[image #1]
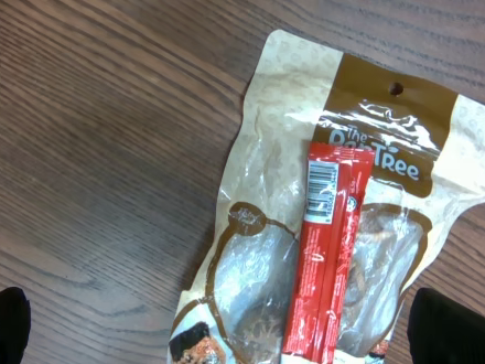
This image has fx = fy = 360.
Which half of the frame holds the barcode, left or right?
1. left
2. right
2. right
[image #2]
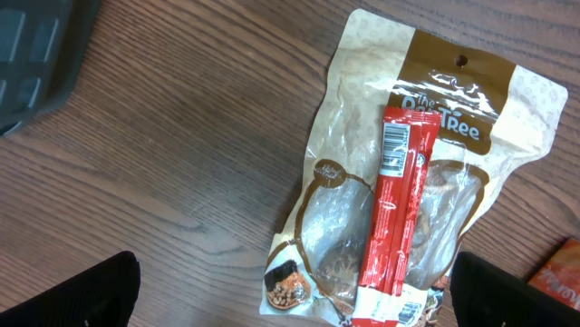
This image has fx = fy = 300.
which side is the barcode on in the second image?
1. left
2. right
2. right
